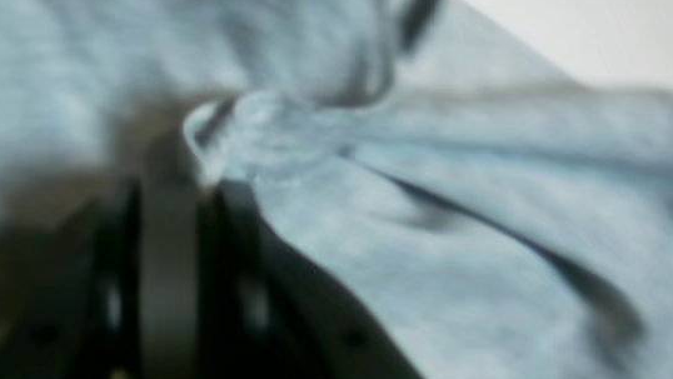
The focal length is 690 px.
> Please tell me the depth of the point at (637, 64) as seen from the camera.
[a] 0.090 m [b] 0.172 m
b
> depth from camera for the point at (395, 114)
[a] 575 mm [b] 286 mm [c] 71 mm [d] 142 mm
d
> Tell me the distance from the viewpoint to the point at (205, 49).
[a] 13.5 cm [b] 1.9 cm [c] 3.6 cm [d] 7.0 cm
a
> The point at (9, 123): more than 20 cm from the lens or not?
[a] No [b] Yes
a
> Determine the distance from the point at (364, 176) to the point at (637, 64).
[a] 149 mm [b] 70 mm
b
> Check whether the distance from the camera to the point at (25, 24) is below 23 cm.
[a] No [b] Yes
b
